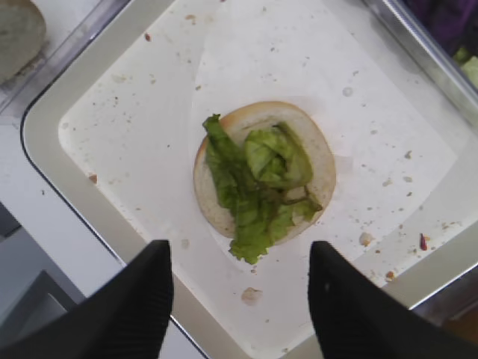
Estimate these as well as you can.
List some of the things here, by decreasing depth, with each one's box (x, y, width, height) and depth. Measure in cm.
white plastic tray: [24, 0, 454, 359], 25.4 cm
green lettuce leaf: [453, 47, 20, 20], 21.1 cm
green lettuce leaf: [203, 115, 119, 149], 20.8 cm
purple cabbage: [406, 0, 72, 56], 20.2 cm
metal food container: [364, 0, 114, 126], 17.8 cm

